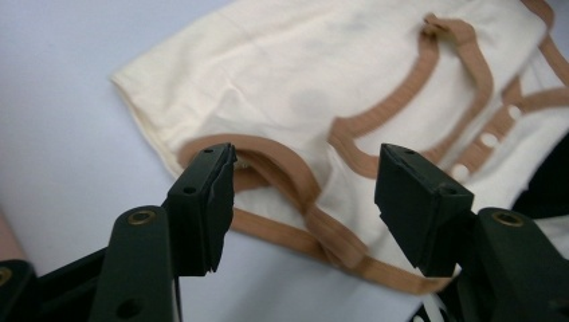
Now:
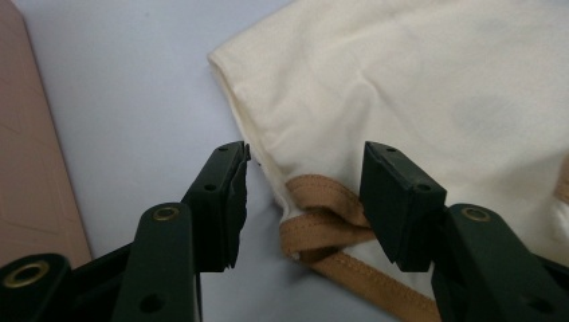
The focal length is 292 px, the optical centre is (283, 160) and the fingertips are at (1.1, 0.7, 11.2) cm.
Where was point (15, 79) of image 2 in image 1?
out of view
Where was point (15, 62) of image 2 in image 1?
out of view
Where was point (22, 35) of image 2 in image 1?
out of view
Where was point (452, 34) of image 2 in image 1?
[290, 50]
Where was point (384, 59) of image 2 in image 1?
[245, 70]
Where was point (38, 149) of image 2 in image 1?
out of view
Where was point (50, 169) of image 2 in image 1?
out of view
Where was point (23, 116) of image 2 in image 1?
out of view
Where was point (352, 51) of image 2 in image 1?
[222, 66]
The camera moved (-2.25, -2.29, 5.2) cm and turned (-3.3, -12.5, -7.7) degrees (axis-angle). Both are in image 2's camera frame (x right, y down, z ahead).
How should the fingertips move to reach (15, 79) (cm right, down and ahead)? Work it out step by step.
In image 1: out of view, so can't triangulate
Depth by eye ≈ 13.5 cm
Right of the camera = (x - centre x) × depth / focal length = (15 - 283) × 13.5 / 292 = -12.4 cm
Down from the camera = (y - centre y) × depth / focal length = (79 - 160) × 13.5 / 292 = -3.7 cm
Offset = (right, down, depth) - fingertips = (-12.4, -3.7, 13.5) - (1.1, 0.7, 11.2) = (-13.5, -4.4, 2.3) cm
Between the fingers? no
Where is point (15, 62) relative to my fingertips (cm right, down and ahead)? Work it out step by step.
In image 1: out of view, so can't triangulate
Depth by eye ≈ 14.4 cm
Right of the camera ≈ -13.4 cm
Down from the camera ≈ -4.9 cm
Offset = (right, down, depth) - fingertips = (-13.4, -4.9, 14.4) - (1.1, 0.7, 11.2) = (-14.5, -5.6, 3.2) cm
Between the fingers? no
